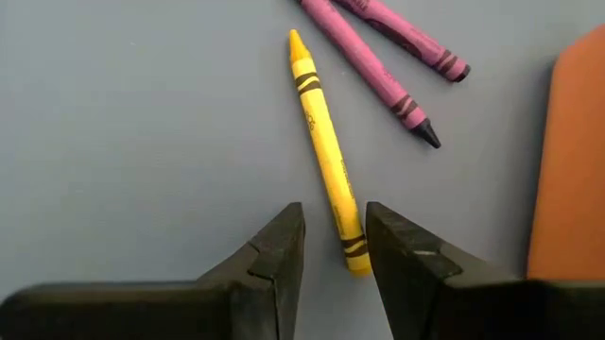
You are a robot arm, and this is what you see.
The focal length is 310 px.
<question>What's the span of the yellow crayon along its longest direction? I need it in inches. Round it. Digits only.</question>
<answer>4</answer>
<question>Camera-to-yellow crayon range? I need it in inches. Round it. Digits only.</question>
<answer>4</answer>
